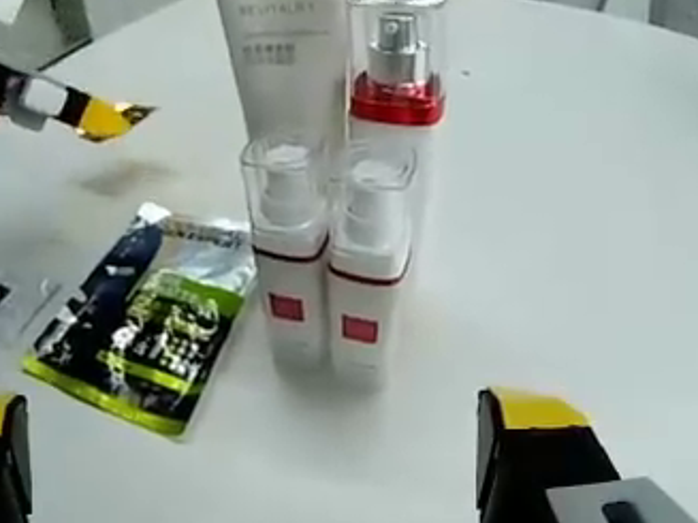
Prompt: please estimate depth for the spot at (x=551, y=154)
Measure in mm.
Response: Around 381 mm.

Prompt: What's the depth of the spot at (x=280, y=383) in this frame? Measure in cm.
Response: Around 22.5 cm.

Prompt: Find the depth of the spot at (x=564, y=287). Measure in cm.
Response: Around 26.9 cm.

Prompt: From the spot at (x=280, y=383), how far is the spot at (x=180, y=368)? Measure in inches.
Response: Around 2.1 in.

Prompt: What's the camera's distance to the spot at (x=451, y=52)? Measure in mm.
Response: Around 578 mm.

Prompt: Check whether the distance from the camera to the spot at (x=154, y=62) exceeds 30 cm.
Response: Yes.

